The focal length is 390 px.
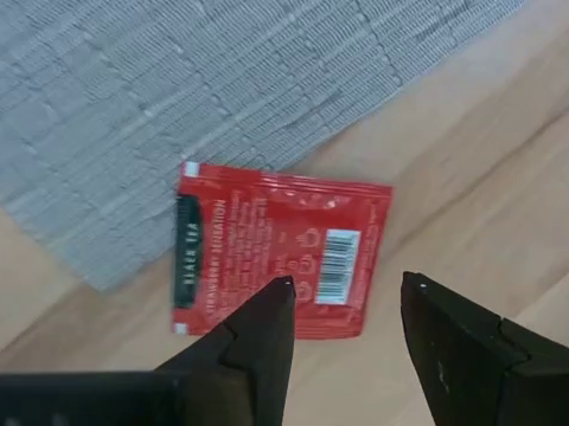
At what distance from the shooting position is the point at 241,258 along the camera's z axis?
0.133 m

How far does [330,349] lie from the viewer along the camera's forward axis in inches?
6.13

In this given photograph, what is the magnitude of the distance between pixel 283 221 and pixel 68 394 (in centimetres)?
9.9

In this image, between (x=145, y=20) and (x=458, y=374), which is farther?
(x=145, y=20)

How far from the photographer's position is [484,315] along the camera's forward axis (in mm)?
73

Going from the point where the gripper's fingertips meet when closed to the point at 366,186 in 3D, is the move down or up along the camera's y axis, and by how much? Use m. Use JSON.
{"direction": "up", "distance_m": 0.030}

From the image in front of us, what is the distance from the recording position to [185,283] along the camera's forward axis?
0.134 m

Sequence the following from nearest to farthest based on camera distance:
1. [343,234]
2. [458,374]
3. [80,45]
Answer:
1. [458,374]
2. [80,45]
3. [343,234]

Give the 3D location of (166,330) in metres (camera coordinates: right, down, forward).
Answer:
(-0.043, 0.043, 0.142)

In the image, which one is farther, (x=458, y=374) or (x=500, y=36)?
(x=500, y=36)

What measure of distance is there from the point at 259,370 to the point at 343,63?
0.101 metres

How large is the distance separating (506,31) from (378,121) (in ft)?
0.185

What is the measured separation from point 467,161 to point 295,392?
4.57 inches

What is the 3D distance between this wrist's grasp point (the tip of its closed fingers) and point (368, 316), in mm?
54

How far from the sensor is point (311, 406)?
6.38 inches

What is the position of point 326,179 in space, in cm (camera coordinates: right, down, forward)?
(1.5, -1.2, 13.1)

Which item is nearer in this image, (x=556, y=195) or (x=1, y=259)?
(x=1, y=259)

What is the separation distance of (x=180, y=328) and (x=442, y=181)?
0.111 meters

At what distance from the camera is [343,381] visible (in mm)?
161

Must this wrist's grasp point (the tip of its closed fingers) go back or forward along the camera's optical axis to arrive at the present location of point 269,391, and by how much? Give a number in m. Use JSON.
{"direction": "back", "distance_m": 0.037}

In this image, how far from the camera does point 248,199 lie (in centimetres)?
12.9

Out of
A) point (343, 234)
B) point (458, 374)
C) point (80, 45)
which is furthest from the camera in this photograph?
point (343, 234)

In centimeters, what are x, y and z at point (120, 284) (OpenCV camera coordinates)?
(-5.6, 2.5, 13.5)

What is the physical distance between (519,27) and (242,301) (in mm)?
139

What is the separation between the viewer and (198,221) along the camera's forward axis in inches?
5.08

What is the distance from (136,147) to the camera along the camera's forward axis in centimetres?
12.4

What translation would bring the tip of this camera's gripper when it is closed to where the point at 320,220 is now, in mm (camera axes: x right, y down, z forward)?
(-4, -18, 25)
